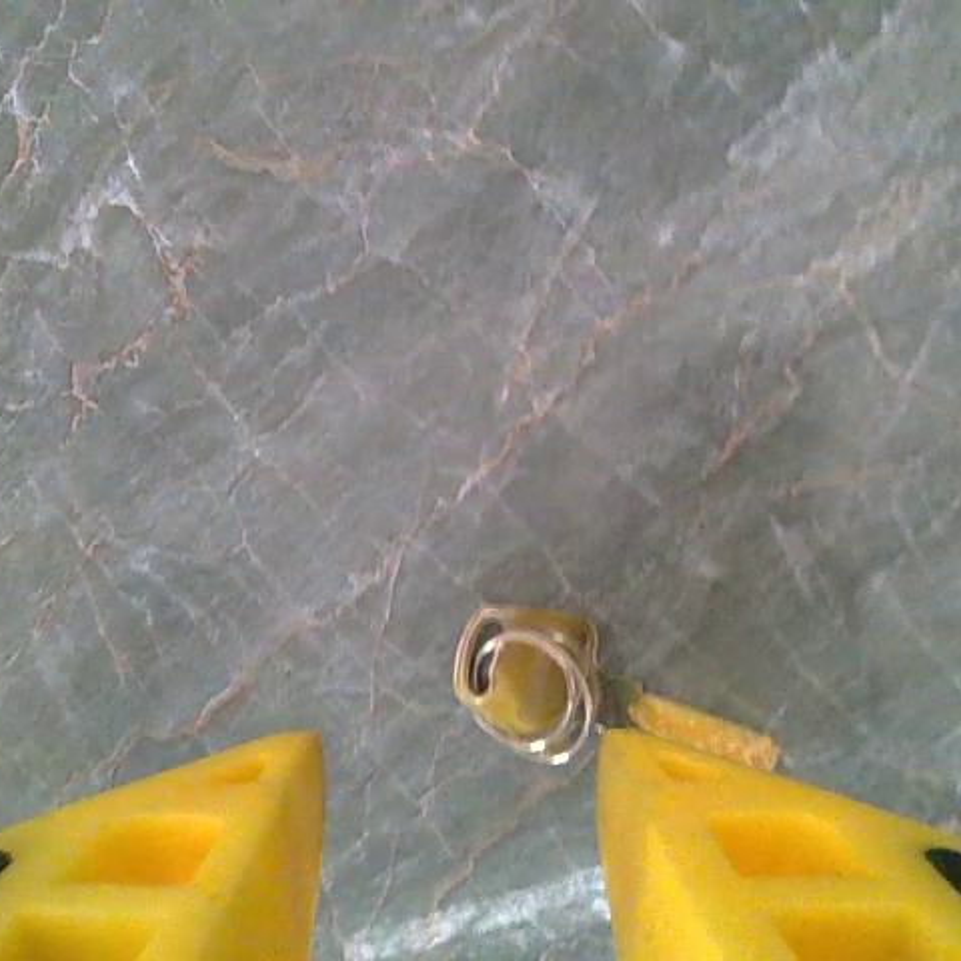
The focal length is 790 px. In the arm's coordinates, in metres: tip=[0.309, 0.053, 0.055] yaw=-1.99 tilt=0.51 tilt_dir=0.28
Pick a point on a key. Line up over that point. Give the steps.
Key: at (525, 681)
Going straight down, the gripper lands at: (530, 684)
Gap right in the picture ≈ -0.001 m
Gap up in the picture ≈ 0.001 m
Picture right, in the arm's axes = (cos(yaw), sin(yaw)) = (cos(-1.99), sin(-1.99)) = (-0.407, -0.913)
Picture up, in the arm's axes = (-sin(yaw), cos(yaw)) = (0.913, -0.407)
Move = gap right × picture right + gap up × picture up = -0.001 × (-0.407, -0.913) + 0.001 × (0.913, -0.407) = (0.001, 0.001) m
Target = tip + move = (0.309, 0.053) + (0.001, 0.001) = (0.310, 0.054) m
Length of the move = √(0.001² + 0.001²) = 0.001 m
Already lined up (within 0.02 m)? 0.001 < 0.02, so yes
